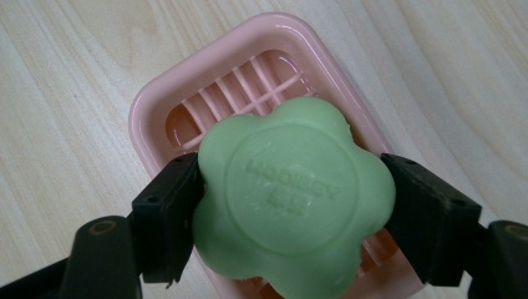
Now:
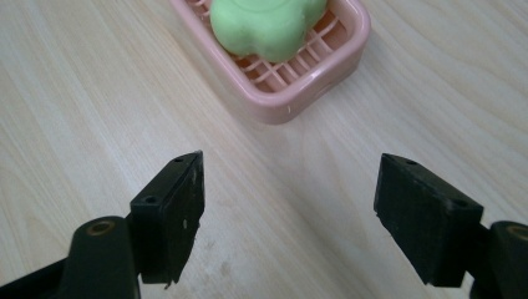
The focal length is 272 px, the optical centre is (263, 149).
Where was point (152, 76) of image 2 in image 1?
hidden
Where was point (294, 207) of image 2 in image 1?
out of view
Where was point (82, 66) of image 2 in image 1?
[26, 187]
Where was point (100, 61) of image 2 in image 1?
[50, 184]
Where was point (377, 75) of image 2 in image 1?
hidden
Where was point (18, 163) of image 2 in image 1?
out of view
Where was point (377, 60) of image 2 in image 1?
hidden
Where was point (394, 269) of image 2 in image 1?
out of view
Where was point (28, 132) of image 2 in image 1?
out of view
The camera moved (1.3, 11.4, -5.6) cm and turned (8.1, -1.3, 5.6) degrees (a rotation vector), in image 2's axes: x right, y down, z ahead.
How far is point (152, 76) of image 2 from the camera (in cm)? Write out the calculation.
Same point in image 1: hidden, so can't triangulate
Estimated depth ≈ 19.2 cm
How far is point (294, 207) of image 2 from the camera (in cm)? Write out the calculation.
Same point in image 1: out of view, so can't triangulate
Estimated depth ≈ 16.9 cm
